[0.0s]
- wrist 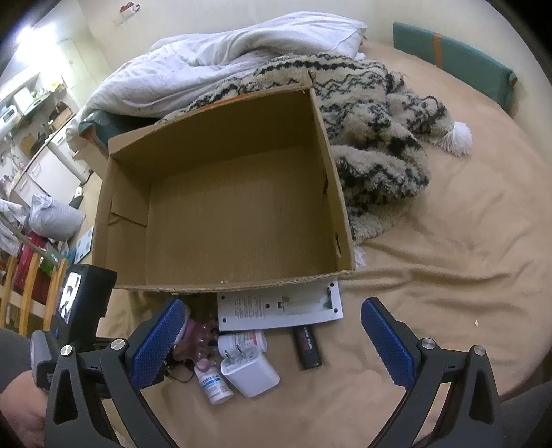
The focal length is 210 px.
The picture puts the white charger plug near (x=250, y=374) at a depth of 6.5 inches.
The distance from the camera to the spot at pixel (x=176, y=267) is 10.7 inches.
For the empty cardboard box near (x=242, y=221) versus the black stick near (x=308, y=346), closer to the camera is the black stick.
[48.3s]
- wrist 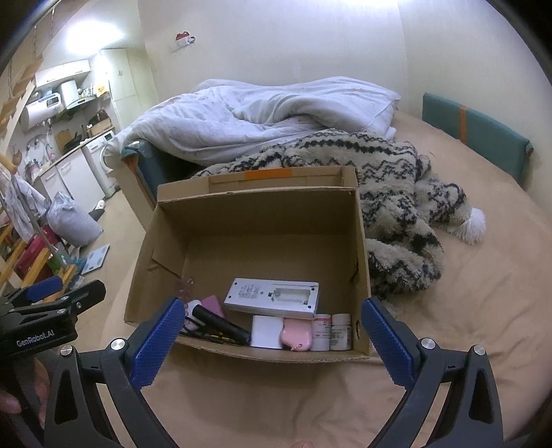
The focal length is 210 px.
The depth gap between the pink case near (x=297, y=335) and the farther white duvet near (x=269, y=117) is 16.9 inches.
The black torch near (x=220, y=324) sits 10.2 inches from the camera.
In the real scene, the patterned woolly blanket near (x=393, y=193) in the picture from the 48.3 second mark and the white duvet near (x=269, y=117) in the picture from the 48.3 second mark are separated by 21.1 inches, point to point.
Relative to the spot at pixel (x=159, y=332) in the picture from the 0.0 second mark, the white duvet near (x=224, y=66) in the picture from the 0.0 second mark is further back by 16.6 inches.
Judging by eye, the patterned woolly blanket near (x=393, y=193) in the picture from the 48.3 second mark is 13.1 inches from the camera.
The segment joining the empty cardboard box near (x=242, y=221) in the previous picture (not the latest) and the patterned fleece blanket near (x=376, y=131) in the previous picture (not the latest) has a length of 8.4 inches.
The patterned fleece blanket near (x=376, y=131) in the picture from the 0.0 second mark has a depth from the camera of 9.0 inches.
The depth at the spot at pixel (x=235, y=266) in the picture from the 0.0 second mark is 10.0 inches.
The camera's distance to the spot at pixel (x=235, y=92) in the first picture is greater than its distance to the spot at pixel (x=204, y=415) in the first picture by 7.5 inches.
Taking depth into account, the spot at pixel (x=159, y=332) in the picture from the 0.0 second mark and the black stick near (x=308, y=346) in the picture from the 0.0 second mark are 6.0 inches apart.
